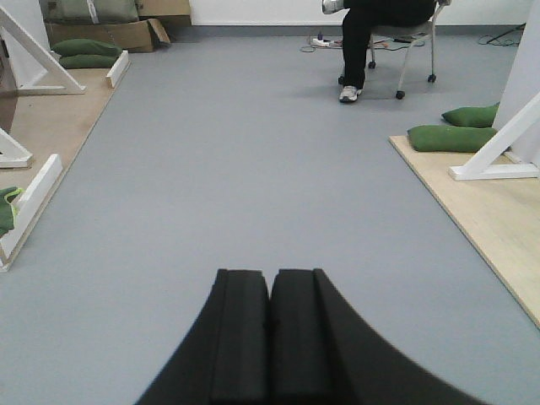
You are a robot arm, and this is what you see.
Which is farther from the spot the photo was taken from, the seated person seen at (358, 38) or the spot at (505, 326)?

The seated person seen at (358, 38).

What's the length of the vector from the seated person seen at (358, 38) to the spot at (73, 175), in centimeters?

Approximately 182.2 cm.

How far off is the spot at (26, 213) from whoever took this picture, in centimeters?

Approximately 155.0 cm.

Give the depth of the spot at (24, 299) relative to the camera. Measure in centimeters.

Approximately 127.7 cm.

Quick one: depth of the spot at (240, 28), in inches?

Approximately 162.5 in.

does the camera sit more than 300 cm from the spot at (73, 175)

No.

